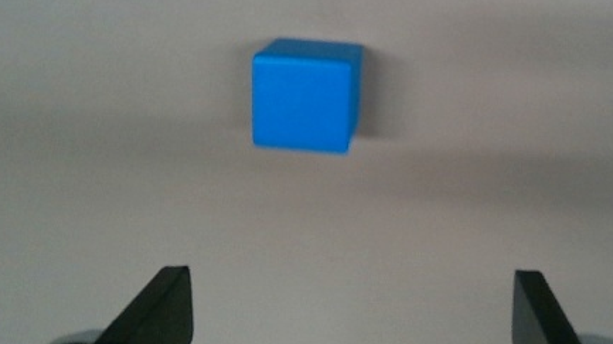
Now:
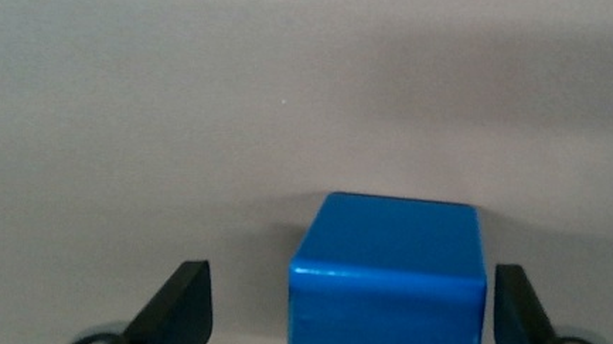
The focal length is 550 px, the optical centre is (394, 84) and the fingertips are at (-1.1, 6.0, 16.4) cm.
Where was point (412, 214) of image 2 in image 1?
[323, 46]
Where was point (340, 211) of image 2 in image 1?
[281, 43]
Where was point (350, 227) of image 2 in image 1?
[286, 48]
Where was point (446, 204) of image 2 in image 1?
[344, 44]
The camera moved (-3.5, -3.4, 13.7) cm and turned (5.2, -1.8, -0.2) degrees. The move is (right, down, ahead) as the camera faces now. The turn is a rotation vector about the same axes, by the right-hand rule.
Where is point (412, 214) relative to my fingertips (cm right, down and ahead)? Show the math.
In image 1: (323, 46)
Lens distortion: small
Corrected for the turn = (323, 46) rotated by (-5.2, 1.8, 0.2) degrees = (341, 96)
Shift in y = 96 − 214 = -118 px
Pixels from centre = 96 − 84 = 12 px
Depth = (focal length × move down − pixels from centre × move ahead) ÷ shift = (550 × (-3.4) − 12 × 13.7) ÷ (-118) = (-1870 − 164.4) ÷ (-118) = -2034.4 ÷ (-118) = 17.2 cm
Right of the camera = (x − centre x) × depth ÷ focal length = (412 − 394) × 17.2 ÷ 550 = 0.6 cm
Down from the camera = (y − centre y) × depth ÷ focal length = (214 − 84) × 17.2 ÷ 550 = 4.1 cm
From the fingertips = (right, down, depth) − fingertips = (0.6, 4.1, 17.2) − (-1.1, 6.0, 16.4) = (1.7, -1.9, 0.8) cm
Between the fingers? maybe
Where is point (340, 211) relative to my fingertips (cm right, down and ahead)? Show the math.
In image 1: (281, 43)
Lens distortion: small
Corrected for the turn = (281, 43) rotated by (-5.2, 1.8, 0.2) degrees = (299, 93)
Shift in y = 93 − 211 = -118 px
Pixels from centre = 93 − 84 = 9 px
Depth = (focal length × move down − pixels from centre × move ahead) ÷ shift = (550 × (-3.4) − 9 × 13.7) ÷ (-118) = (-1870 − 123.3) ÷ (-118) = -1993.3 ÷ (-118) = 16.9 cm
Right of the camera = (x − centre x) × depth ÷ focal length = (340 − 394) × 16.9 ÷ 550 = -1.7 cm
Down from the camera = (y − centre y) × depth ÷ focal length = (211 − 84) × 16.9 ÷ 550 = 3.9 cm
From the fingertips = (right, down, depth) − fingertips = (-1.7, 3.9, 16.9) − (-1.1, 6.0, 16.4) = (-0.6, -2.1, 0.5) cm
Between the fingers? no
